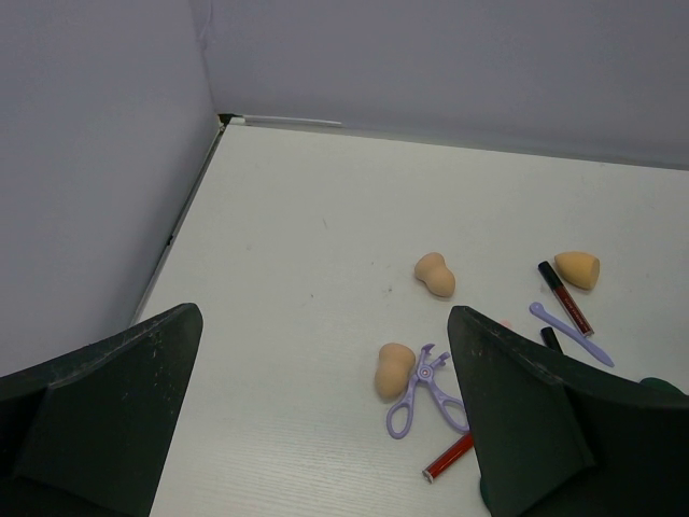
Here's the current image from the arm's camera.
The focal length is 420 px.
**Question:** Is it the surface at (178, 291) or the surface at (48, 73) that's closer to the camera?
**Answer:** surface at (48, 73)

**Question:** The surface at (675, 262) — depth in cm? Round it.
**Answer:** 53

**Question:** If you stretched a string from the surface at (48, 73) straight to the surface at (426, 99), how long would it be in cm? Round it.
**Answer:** 49

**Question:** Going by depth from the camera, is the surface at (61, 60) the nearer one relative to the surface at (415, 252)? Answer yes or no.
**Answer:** yes

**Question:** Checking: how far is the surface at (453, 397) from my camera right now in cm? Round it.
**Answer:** 43

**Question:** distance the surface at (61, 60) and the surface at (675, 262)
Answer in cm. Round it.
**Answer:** 72

